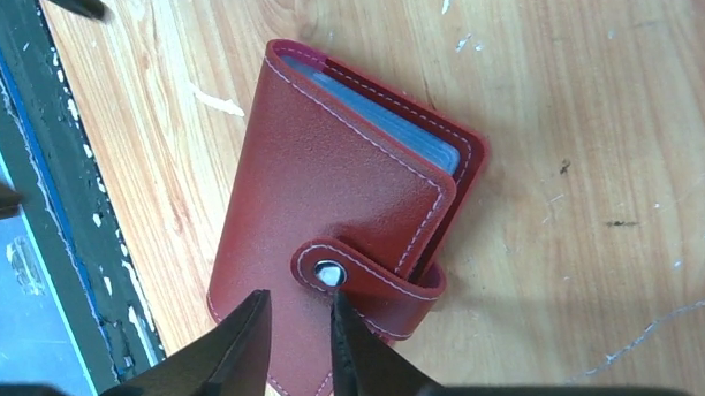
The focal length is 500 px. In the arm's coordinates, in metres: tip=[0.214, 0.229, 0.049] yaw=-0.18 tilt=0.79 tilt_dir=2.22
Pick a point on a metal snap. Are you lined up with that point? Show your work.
Metal snap: pixel (330, 272)
Going straight down, the gripper lands at: (309, 295)
Gap right in the picture ≈ 0.009 m
Gap up in the picture ≈ 0.012 m
Picture right, in the arm's axes = (cos(yaw), sin(yaw)) = (cos(-0.18), sin(-0.18)) = (0.984, -0.179)
Picture up, in the arm's axes = (-sin(yaw), cos(yaw)) = (0.179, 0.984)
Move = gap right × picture right + gap up × picture up = 0.009 × (0.984, -0.179) + 0.012 × (0.179, 0.984) = (0.011, 0.010) m
Goal = tip + move = (0.214, 0.229) + (0.011, 0.010) = (0.225, 0.239) m
Length of the move = √(0.011² + 0.010²) = 0.015 m
Lined up (within 0.02 m)? 0.015 < 0.02, so yes
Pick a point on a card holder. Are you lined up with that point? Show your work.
Card holder: pixel (353, 183)
Going straight down, the gripper lands at: (309, 295)
Gap right in the picture ≈ 0.014 m
Gap up in the picture ≈ 0.037 m
Picture right, in the arm's axes = (cos(yaw), sin(yaw)) = (cos(-0.18), sin(-0.18)) = (0.984, -0.179)
Picture up, in the arm's axes = (-sin(yaw), cos(yaw)) = (0.179, 0.984)
Move = gap right × picture right + gap up × picture up = 0.014 × (0.984, -0.179) + 0.037 × (0.179, 0.984) = (0.020, 0.034) m
Goal = tip + move = (0.214, 0.229) + (0.020, 0.034) = (0.234, 0.263) m
Length of the move = √(0.020² + 0.034²) = 0.039 m
Lined up (within 0.02 m)? 0.039 ≥ 0.02, so no
